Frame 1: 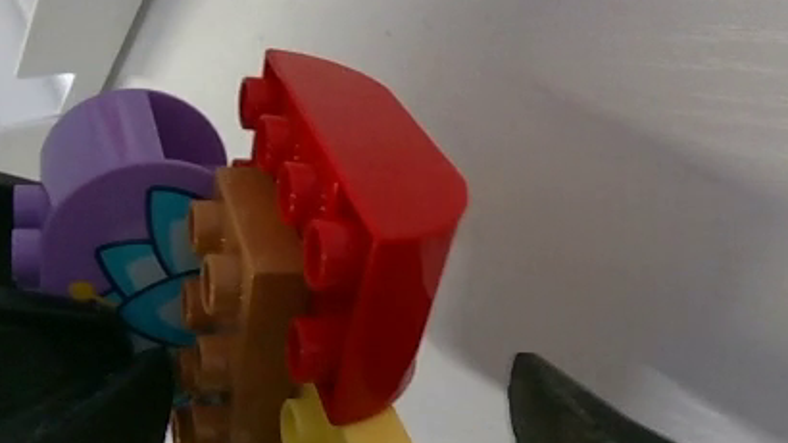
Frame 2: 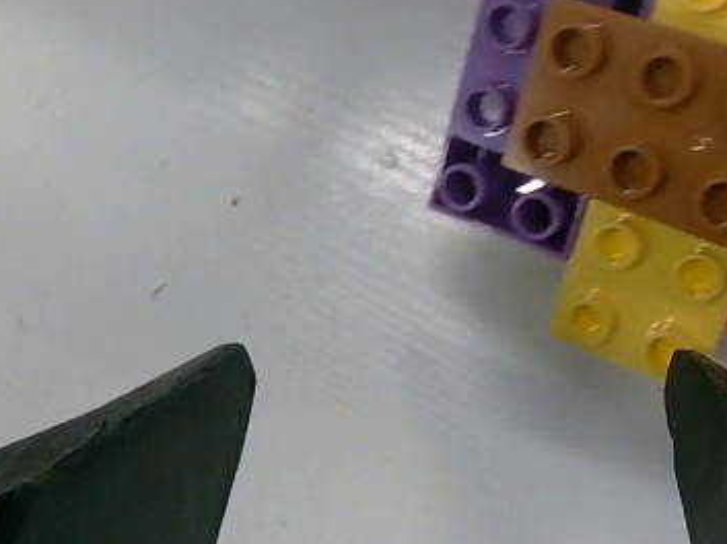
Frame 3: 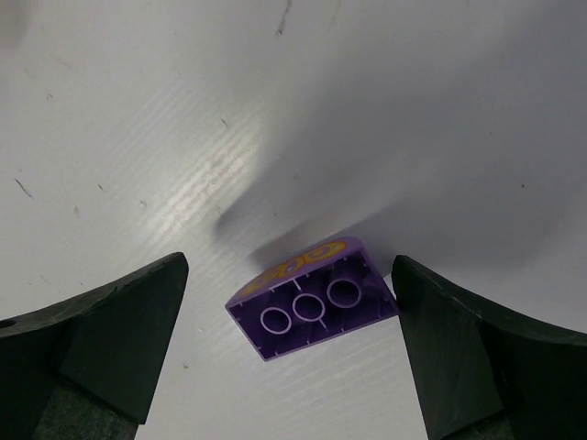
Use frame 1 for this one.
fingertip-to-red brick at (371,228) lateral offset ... Right by 6 mm
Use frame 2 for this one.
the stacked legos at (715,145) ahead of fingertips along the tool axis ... 19 mm
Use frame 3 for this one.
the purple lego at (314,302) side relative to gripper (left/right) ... Right
